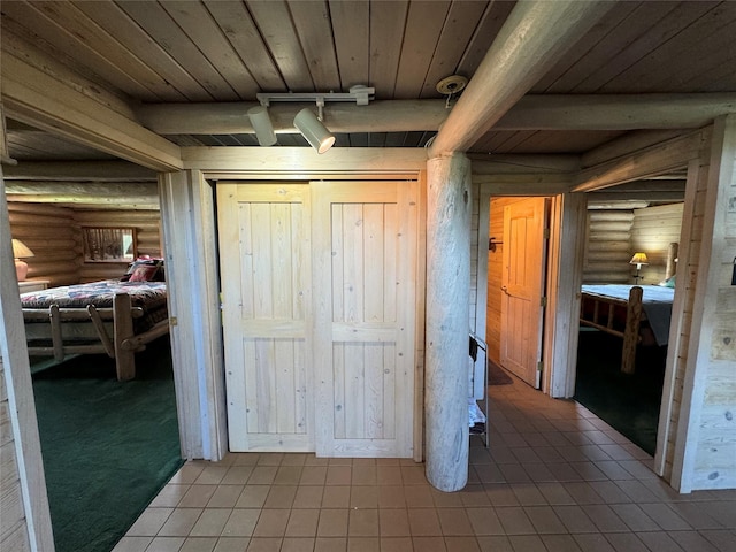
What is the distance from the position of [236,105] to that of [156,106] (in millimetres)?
454

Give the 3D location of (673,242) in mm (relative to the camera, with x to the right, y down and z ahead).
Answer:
(5687, -632, 5633)

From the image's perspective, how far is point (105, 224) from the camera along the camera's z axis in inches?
256

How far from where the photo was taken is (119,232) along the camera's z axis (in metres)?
6.56

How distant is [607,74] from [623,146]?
3.68 feet

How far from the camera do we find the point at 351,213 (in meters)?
2.10

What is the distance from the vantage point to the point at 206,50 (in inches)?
51.6

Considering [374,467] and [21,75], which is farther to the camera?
[374,467]

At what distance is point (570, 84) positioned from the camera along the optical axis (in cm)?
160

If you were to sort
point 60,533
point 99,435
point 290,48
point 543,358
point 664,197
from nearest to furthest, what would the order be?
point 290,48, point 60,533, point 99,435, point 543,358, point 664,197

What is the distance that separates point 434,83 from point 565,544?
2.50 metres

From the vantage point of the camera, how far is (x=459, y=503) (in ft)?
6.03

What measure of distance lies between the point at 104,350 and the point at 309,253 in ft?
11.1

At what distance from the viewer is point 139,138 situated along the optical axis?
1682 mm

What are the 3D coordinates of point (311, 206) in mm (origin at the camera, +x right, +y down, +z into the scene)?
(-397, -485, 2109)

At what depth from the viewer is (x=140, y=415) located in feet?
9.23

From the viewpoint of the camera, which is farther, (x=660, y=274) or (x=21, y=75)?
(x=660, y=274)

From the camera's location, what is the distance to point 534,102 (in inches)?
65.9

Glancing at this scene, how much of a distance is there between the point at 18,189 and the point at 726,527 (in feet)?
22.6

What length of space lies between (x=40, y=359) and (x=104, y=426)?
2475 millimetres

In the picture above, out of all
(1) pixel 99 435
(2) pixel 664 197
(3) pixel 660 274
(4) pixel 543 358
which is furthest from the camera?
(3) pixel 660 274

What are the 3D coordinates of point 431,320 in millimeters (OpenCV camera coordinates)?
(400, 278, 1896)

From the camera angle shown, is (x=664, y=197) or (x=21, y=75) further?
(x=664, y=197)
